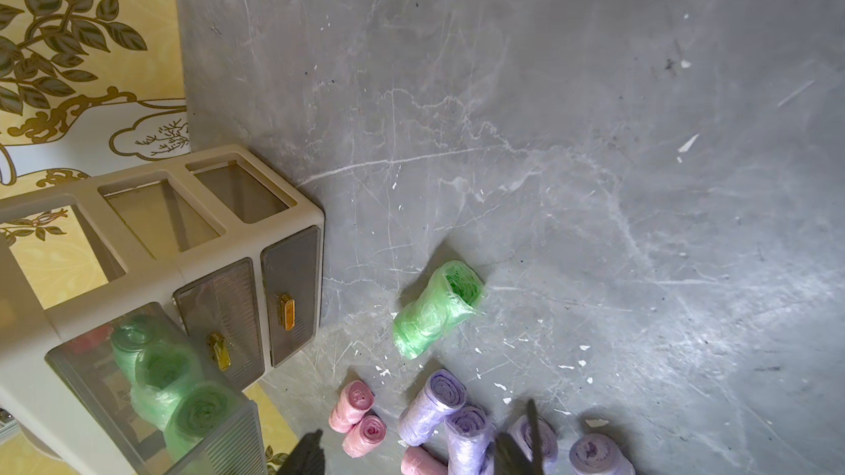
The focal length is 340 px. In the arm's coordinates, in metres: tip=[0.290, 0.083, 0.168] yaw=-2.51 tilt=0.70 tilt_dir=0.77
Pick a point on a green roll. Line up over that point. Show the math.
Green roll: at (451, 296)
Going straight down, the gripper lands at: (581, 230)
Error right in the picture ≈ -0.062 m
Error up in the picture ≈ -0.056 m
Picture right, in the arm's axes = (cos(yaw), sin(yaw)) = (cos(-2.51), sin(-2.51)) = (-0.807, -0.590)
Picture up, in the arm's axes = (-sin(yaw), cos(yaw)) = (0.590, -0.807)
Move = error right × picture right + error up × picture up = -0.062 × (-0.807, -0.590) + (-0.056) × (0.590, -0.807) = (0.017, 0.082) m
Goal = tip + move = (0.290, 0.083) + (0.017, 0.082) = (0.307, 0.165) m
Distance to move = √(0.017² + 0.082²) = 0.084 m
Already lined up (within 0.02 m)? 0.084 ≥ 0.02, so no
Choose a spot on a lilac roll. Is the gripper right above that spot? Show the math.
Lilac roll: at (441, 397)
Going straight down, the gripper lands at: (581, 230)
Error right in the picture ≈ -0.069 m
Error up in the picture ≈ -0.176 m
Picture right, in the arm's axes = (cos(yaw), sin(yaw)) = (cos(-2.51), sin(-2.51)) = (-0.807, -0.590)
Picture up, in the arm's axes = (-sin(yaw), cos(yaw)) = (0.590, -0.807)
Move = error right × picture right + error up × picture up = -0.069 × (-0.807, -0.590) + (-0.176) × (0.590, -0.807) = (-0.048, 0.183) m
Goal = tip + move = (0.290, 0.083) + (-0.048, 0.183) = (0.242, 0.266) m
Distance to move = √((-0.048)² + 0.183²) = 0.189 m
Lined up (within 0.02 m)? 0.189 ≥ 0.02, so no
